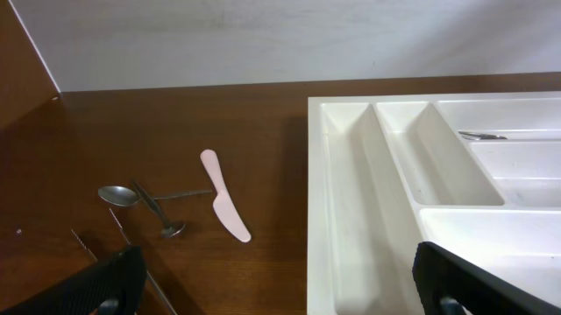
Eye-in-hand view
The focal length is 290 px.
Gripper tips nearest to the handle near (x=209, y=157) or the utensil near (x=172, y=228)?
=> utensil
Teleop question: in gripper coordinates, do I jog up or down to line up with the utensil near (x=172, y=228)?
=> Down
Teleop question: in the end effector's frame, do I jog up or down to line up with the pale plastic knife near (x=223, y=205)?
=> Down
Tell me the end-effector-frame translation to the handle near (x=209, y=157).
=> Left 0.103 metres, down 0.105 metres and forward 0.291 metres
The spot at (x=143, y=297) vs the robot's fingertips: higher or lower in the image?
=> Lower
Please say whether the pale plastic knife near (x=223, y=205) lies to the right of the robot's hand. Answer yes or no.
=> No
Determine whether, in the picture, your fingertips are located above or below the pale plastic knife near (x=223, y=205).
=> Below
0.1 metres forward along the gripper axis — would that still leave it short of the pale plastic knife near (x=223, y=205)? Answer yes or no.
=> Yes
